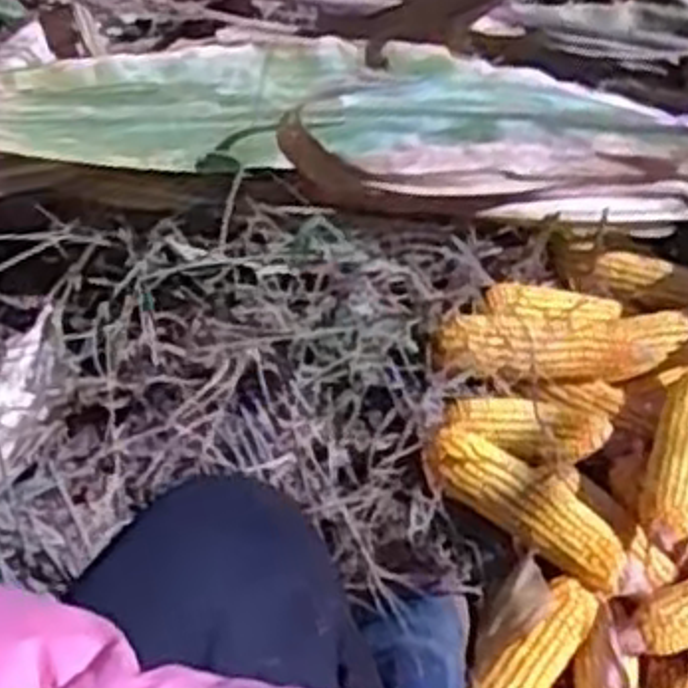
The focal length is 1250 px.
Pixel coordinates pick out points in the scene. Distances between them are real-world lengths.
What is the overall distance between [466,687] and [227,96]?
498mm

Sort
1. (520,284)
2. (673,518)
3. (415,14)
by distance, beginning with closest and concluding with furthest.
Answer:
(673,518), (415,14), (520,284)

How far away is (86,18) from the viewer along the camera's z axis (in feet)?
3.538

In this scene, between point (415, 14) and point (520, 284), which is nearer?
point (415, 14)

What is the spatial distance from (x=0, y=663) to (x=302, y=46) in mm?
807

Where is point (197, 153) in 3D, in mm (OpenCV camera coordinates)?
(-116, -151, 993)

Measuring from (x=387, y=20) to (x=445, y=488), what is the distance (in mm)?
386

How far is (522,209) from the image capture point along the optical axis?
41.22 inches

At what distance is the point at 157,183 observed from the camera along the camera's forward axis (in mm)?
1028

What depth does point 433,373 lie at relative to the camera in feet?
3.396

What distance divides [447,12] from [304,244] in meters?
0.221

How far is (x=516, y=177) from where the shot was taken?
39.48 inches

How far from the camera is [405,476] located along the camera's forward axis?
98.1 cm

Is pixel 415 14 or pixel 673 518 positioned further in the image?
pixel 415 14

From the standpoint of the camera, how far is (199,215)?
1069 mm

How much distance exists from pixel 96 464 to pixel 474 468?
310mm

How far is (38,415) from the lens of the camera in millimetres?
1047

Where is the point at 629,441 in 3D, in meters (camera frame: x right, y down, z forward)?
(0.233, 0.079, 1.013)

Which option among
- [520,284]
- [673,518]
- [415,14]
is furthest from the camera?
[520,284]

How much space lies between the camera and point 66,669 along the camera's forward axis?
11.80 inches

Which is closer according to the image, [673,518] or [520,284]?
[673,518]

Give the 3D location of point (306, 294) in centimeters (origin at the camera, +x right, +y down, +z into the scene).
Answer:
(-3.1, -4.1, 103.7)

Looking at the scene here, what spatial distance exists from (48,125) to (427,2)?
317 millimetres
